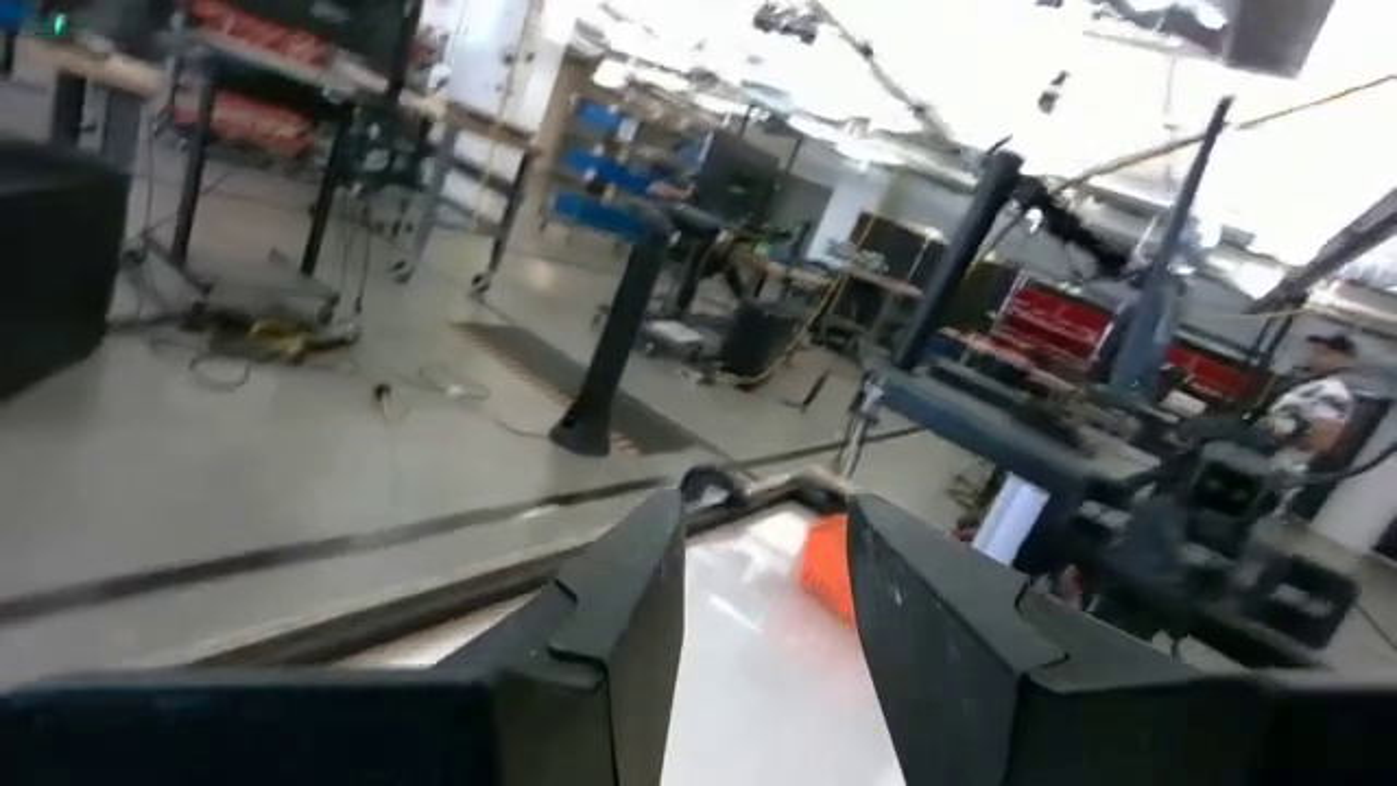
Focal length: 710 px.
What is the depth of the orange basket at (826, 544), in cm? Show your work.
True span: about 8.0 cm
Opposite edges: (820, 521), (828, 608)
Span in the image = sqrt((828 - 820)^2 + (608 - 521)^2) = 87 px
Depth = focal length * true span / span in the image = 710 * 8.0 / 87 = 65.3 cm
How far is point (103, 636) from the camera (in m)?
1.304
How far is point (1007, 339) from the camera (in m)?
5.105
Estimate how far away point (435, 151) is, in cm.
462.9
